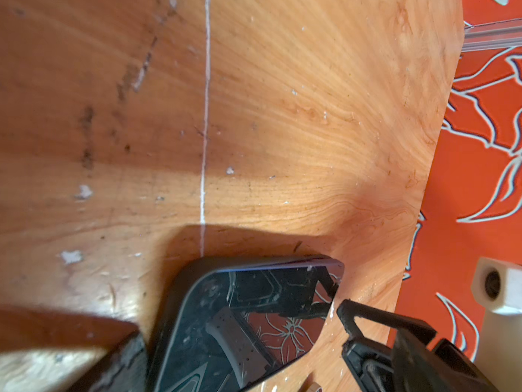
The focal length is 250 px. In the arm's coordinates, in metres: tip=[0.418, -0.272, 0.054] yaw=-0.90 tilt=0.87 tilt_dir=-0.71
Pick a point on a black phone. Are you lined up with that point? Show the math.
Black phone: at (245, 309)
Going straight down, the gripper lands at: (221, 315)
Error right in the picture ~ 0.014 m
Error up in the picture ~ -0.006 m (measured parallel to the ground, though from here the point appears above the landing spot)
Picture right, in the arm's axes = (cos(yaw), sin(yaw)) = (cos(-0.90), sin(-0.90)) = (0.622, -0.783)
Picture up, in the arm's axes = (-sin(yaw), cos(yaw)) = (0.783, 0.622)
Move = error right * picture right + error up * picture up = 0.014 * (0.622, -0.783) + (-0.006) * (0.783, 0.622) = (0.004, -0.015) m
New position = tip + move = (0.418, -0.272) + (0.004, -0.015) = (0.422, -0.287) m
Length of the move = sqrt(0.004**2 + (-0.015)**2) = 0.016 m
Lined up (within 0.02 m)? 0.016 < 0.02, so yes
